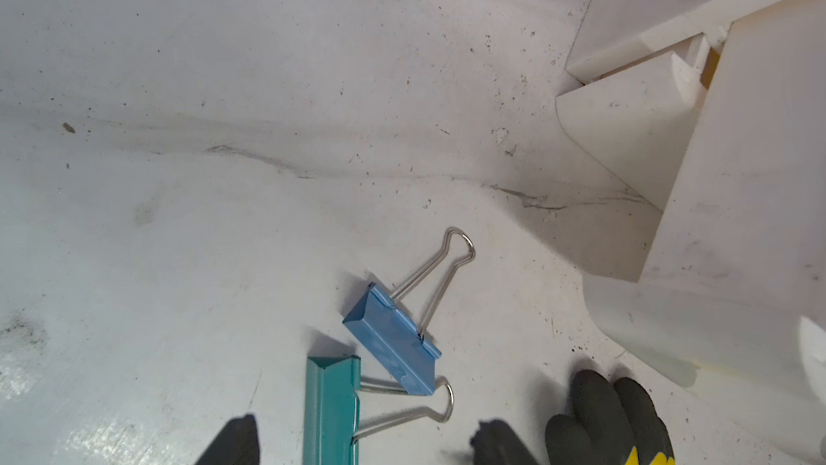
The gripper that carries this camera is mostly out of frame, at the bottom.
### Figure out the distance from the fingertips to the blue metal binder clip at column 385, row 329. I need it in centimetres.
11.8 centimetres.

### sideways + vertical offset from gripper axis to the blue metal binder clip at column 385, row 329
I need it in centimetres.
0.5 centimetres right / 6.2 centimetres down.

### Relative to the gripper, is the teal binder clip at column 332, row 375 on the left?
Yep.

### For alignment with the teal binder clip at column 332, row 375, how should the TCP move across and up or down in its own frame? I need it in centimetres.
1.9 centimetres left / 7.5 centimetres down.

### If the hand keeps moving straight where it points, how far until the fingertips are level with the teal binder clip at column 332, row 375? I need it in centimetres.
8.5 centimetres.

